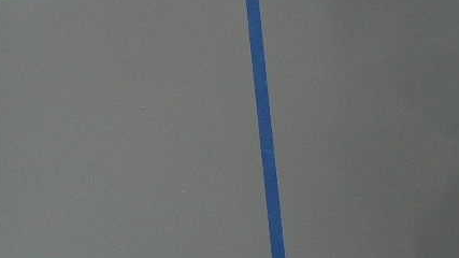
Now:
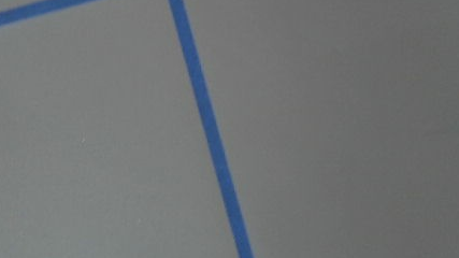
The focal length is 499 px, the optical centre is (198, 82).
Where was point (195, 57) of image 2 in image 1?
[260, 45]
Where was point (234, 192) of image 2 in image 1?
[276, 175]
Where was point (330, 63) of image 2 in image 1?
[380, 71]
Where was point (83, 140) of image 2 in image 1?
[143, 104]
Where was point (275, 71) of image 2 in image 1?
[330, 69]
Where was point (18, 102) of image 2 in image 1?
[89, 60]
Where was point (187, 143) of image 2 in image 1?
[240, 122]
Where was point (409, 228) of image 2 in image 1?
[428, 231]
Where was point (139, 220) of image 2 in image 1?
[183, 189]
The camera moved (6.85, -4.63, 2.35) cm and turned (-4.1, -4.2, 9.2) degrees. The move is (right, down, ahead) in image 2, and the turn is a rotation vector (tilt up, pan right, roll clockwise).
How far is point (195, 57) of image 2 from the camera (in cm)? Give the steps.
Match in image 1: (260, 45)
Lens distortion: small
Corrected for the turn = (260, 45) rotated by (4.1, 4.2, -9.2) degrees = (288, -4)
Parallax in x = 288 − 195 = 93 px
Pixels from centre = 288 − 198 = 90 px
Depth = (focal length × move right − pixels from centre × move ahead) ÷ parallax = (499 × 6.85 − 90 × 2.35) ÷ 93 = (3418.15 − 211.5) ÷ 93 = 3206.65 ÷ 93 = 34.5 cm
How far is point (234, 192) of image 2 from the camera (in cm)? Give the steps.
Match in image 1: (276, 175)
Lens distortion: small
Corrected for the turn = (276, 175) rotated by (4.1, 4.2, -9.2) degrees = (324, 123)
Parallax in x = 324 − 234 = 90 px
Pixels from centre = 324 − 198 = 126 px
Depth = (focal length × move right − pixels from centre × move ahead) ÷ parallax = (499 × 6.85 − 126 × 2.35) ÷ 90 = (3418.15 − 296.1) ÷ 90 = 3122.05 ÷ 90 = 34.7 cm
